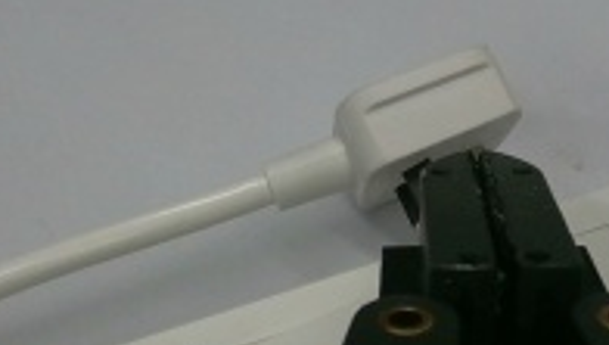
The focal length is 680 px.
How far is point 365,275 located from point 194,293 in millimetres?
50

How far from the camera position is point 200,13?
226 mm

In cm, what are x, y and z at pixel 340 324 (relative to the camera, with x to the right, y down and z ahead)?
(0.6, 2.5, 11.2)

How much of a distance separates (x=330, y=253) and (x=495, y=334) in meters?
0.077

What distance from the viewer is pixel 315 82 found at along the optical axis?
191 mm

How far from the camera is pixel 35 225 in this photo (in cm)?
17.9

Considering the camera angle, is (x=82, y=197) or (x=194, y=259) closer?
(x=194, y=259)

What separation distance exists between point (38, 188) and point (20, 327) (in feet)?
0.140

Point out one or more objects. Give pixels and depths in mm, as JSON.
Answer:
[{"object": "white plug", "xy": [433, 125], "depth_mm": 126}]

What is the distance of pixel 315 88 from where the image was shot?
0.621 feet

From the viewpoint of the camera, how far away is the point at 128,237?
136mm

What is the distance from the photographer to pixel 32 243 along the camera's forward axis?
17.5 centimetres

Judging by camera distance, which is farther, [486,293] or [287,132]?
[287,132]

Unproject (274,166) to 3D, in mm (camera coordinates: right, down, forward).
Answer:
(-5, -1, 137)

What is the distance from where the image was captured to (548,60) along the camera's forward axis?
0.575ft

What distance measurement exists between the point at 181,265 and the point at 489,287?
0.098 metres

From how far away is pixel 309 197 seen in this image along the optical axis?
0.138m
